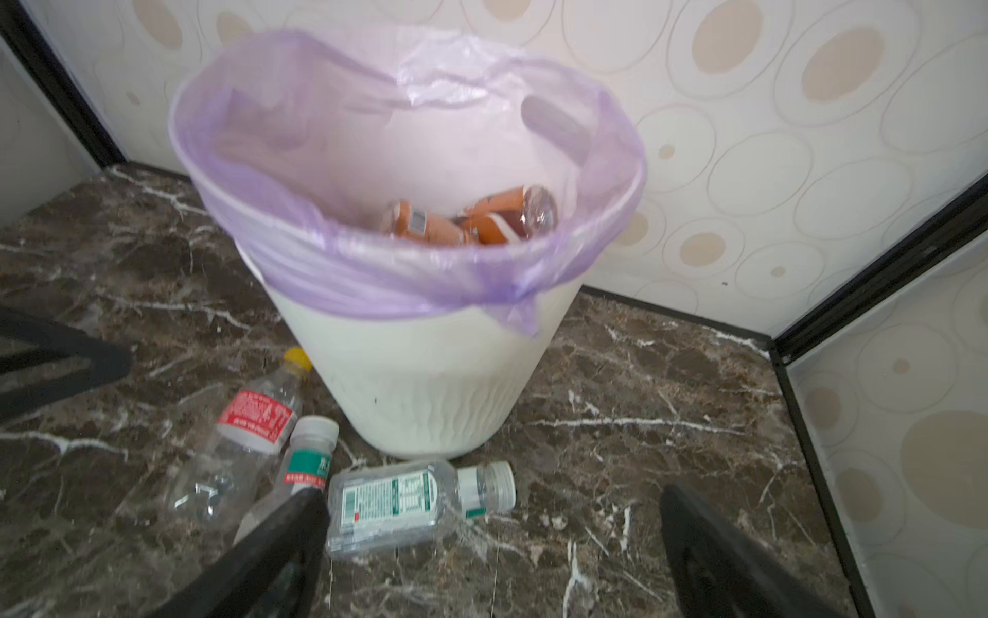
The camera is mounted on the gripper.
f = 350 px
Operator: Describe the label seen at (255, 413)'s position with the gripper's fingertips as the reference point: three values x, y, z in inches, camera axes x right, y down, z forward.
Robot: -8.5, 1.6, 8.6
